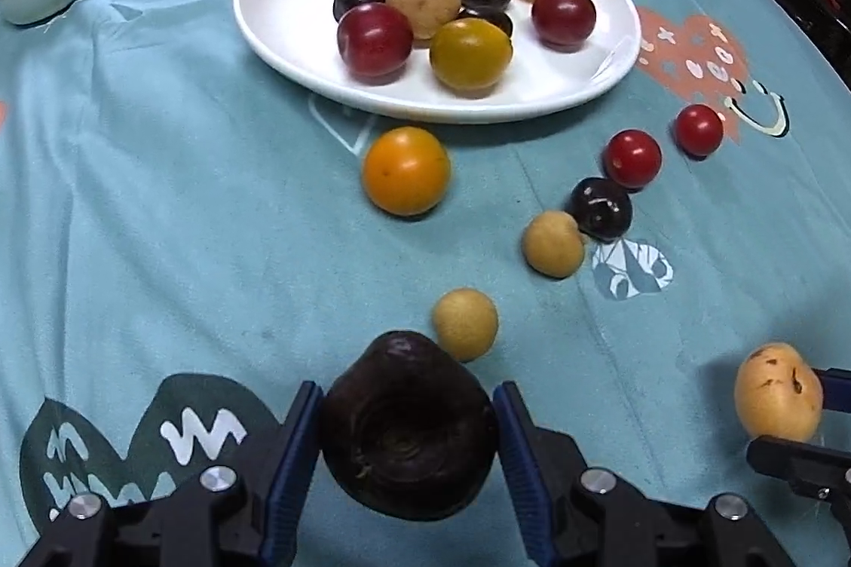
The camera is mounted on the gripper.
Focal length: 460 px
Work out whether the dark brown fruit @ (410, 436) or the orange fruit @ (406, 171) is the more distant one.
The orange fruit.
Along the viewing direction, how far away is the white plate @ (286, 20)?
24.8cm.
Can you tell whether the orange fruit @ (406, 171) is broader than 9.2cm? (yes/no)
No.
